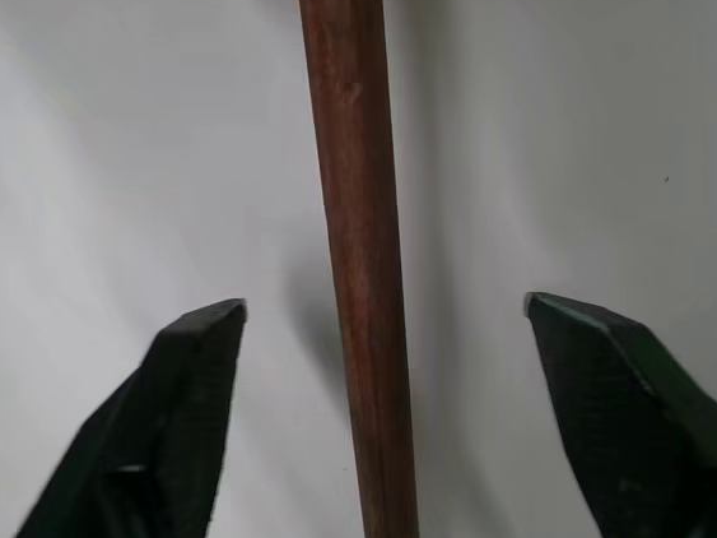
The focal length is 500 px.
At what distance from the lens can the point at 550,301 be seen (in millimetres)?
97

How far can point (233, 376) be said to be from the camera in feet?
0.32

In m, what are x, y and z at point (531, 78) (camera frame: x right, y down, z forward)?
(0.038, -0.042, 0.111)

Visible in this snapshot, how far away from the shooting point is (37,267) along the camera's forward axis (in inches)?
5.53

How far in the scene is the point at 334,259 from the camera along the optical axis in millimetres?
90

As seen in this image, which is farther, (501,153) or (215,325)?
(501,153)

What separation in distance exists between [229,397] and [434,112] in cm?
7.6

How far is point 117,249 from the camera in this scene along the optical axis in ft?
0.44

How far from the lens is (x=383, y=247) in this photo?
8.7cm

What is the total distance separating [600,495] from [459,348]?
54 millimetres

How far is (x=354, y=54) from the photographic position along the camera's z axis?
77mm

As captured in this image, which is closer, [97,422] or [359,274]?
[97,422]

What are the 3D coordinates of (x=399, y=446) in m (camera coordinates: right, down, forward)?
(0.008, 0.036, 0.101)

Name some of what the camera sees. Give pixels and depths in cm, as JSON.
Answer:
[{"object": "rod", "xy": [350, 151], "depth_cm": 8.1}]

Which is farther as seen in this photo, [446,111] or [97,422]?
[446,111]

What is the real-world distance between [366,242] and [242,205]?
0.166ft

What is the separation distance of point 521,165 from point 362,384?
0.06 metres

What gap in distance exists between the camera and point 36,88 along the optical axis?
128 millimetres
